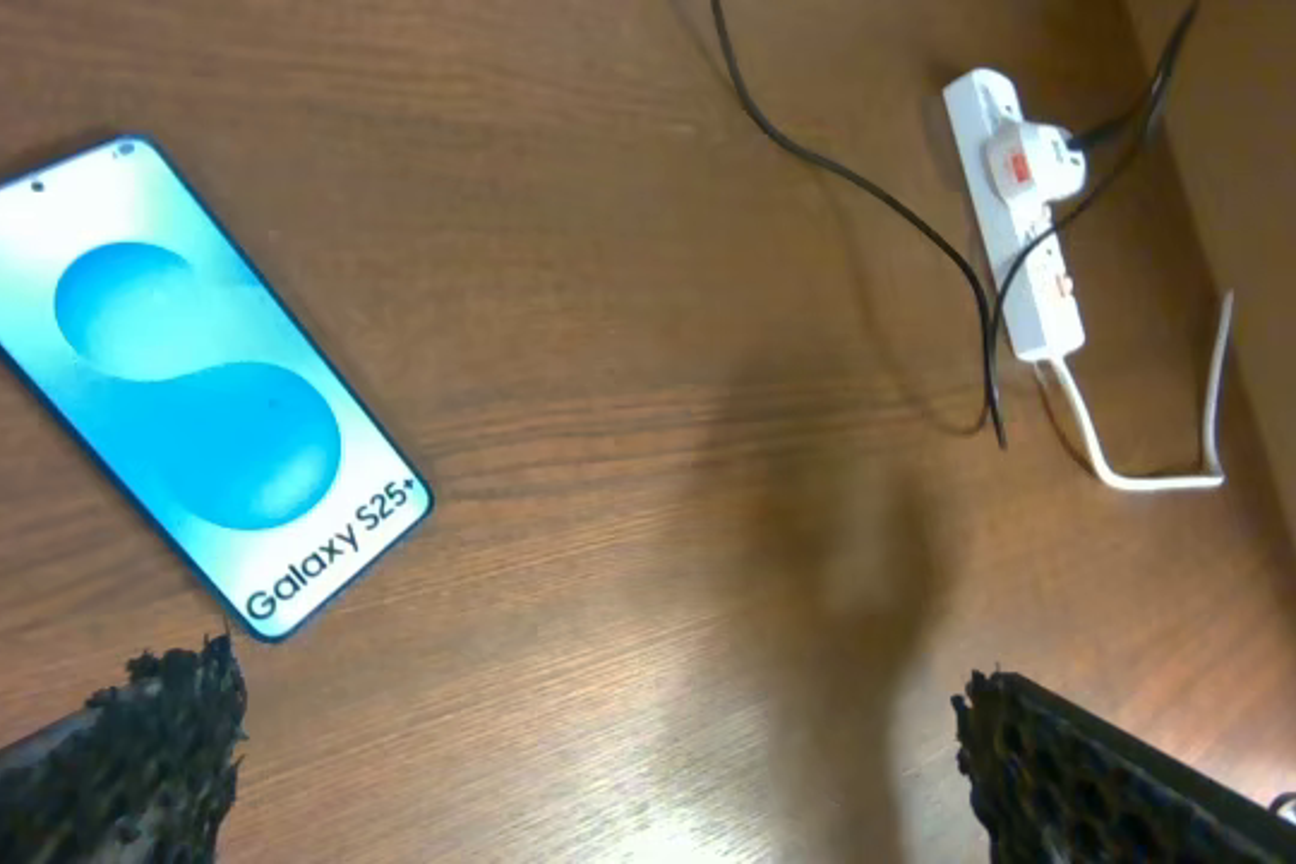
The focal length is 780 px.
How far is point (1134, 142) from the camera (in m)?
0.745
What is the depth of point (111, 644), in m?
0.228
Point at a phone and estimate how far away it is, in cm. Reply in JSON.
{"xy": [82, 255], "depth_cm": 23.7}
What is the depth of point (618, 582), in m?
0.327
